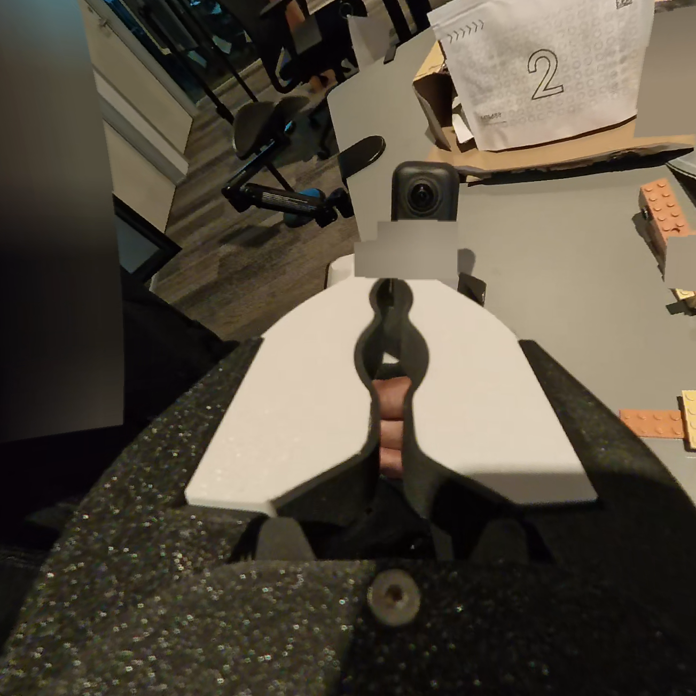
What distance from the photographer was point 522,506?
0.210ft

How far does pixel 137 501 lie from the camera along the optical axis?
0.229 ft

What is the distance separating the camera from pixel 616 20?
0.945 ft

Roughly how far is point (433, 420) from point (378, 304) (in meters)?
0.043

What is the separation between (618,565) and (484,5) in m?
0.421

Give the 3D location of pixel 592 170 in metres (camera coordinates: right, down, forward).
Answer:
(0.218, -0.160, 0.344)

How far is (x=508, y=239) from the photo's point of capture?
35.9cm

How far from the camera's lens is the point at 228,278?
2.209 meters

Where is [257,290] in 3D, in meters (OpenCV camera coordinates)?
(-0.399, -0.288, 2.014)

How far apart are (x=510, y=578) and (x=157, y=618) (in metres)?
0.040

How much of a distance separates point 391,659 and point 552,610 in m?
0.019

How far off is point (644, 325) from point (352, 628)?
29.5cm

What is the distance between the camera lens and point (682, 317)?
0.255 meters

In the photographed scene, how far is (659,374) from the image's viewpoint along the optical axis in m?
0.249

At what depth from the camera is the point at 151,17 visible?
4.772ft

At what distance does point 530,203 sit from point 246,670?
1.309 ft

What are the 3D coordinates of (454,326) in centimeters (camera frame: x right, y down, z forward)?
(2.5, -0.6, 9.7)

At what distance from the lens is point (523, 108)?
14.43 inches
